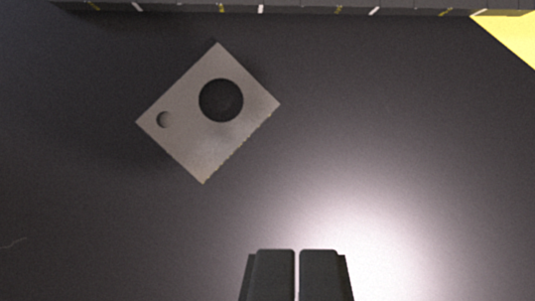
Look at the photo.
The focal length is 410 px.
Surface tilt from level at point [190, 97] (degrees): 0°
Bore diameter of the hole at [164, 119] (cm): 1 centimeter
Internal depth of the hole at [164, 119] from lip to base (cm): 1 centimeter
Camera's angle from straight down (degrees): 4°
